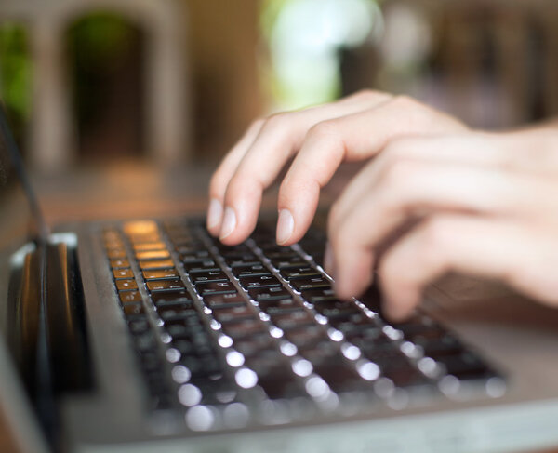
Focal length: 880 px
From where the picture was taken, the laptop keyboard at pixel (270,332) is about 12.9 inches away.
